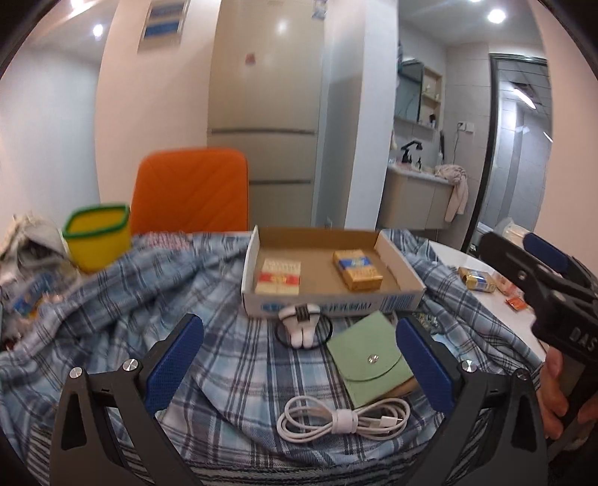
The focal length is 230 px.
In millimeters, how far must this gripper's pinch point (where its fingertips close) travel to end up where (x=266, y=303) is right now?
138

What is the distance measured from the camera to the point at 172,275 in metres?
0.292

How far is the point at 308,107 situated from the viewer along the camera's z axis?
3.003 ft

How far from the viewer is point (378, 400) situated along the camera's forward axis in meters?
0.165

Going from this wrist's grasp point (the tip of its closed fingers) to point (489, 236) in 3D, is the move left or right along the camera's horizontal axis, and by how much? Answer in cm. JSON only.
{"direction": "right", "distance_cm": 11.1}

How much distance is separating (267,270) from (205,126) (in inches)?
52.80

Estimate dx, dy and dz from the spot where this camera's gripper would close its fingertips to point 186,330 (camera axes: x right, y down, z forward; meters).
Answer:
(-0.049, 0.001, -0.042)

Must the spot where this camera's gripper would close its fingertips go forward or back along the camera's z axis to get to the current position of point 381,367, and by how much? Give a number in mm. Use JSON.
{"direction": "forward", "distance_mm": 51}

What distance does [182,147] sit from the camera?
1.250 meters

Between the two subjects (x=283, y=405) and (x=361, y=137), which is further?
(x=361, y=137)

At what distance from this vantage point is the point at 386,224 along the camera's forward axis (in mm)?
1508

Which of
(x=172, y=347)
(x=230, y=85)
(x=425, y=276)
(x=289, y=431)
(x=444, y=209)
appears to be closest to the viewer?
(x=172, y=347)

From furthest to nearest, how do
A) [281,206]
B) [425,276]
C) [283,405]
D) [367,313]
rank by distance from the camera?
[281,206] > [425,276] > [367,313] > [283,405]

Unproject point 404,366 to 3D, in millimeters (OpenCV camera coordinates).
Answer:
(96, 105, 171)

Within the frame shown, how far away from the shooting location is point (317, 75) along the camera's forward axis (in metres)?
0.846

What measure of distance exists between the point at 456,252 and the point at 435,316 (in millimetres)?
347

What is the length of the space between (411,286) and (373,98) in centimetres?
117.7

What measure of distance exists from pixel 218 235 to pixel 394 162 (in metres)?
1.553

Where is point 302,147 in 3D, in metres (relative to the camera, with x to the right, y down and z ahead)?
(0.023, -0.478, 1.004)

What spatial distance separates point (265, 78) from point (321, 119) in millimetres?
719

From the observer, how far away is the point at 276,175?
1.033 m

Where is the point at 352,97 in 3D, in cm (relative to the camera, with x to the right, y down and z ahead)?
(31.4, -88.1, 109.0)

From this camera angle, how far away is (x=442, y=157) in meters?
1.638

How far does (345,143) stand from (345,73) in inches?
18.97

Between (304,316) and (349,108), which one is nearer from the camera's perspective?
(304,316)

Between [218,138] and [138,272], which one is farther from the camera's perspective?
[218,138]

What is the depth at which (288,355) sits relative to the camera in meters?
0.226
